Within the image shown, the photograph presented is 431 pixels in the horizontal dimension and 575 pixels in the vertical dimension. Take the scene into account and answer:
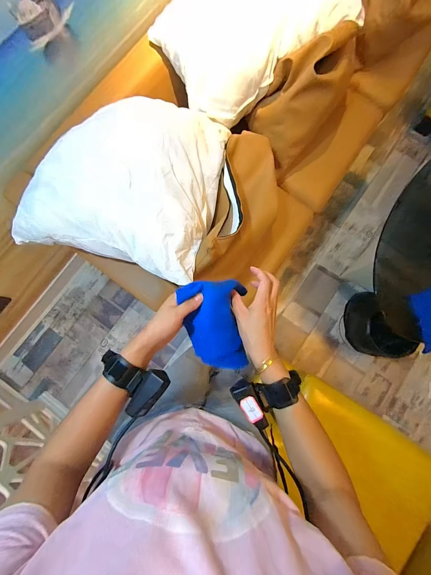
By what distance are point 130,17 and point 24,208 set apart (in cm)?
75.5

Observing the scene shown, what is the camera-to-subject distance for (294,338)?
1.41m

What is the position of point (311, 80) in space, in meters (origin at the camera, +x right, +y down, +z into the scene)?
(0.290, -0.623, 0.780)

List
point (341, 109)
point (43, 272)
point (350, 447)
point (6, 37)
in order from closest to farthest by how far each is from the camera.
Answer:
point (6, 37)
point (350, 447)
point (341, 109)
point (43, 272)

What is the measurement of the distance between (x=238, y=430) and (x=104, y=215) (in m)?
0.55

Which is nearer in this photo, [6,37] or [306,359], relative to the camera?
[6,37]

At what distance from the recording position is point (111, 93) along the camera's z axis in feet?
2.91

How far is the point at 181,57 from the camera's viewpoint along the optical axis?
0.86 m

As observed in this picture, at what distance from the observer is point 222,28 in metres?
0.82

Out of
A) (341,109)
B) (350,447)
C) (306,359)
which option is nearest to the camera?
(350,447)

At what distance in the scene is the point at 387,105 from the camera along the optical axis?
1.16 meters

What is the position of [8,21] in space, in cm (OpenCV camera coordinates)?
(-48.9, -62.7, 61.0)

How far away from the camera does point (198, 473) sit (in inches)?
10.18

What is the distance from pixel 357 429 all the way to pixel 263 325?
828 mm

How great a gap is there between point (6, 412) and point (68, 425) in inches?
46.22

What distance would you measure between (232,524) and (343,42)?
121.3cm

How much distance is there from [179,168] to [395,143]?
67.09 inches

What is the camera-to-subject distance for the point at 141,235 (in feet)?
2.06

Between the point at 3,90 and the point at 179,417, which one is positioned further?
the point at 3,90

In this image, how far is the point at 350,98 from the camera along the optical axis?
107.0cm

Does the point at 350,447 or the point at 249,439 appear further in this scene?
the point at 350,447

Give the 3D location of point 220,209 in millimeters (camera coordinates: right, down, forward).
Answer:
(17, -243, 802)

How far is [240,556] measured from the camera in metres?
0.20
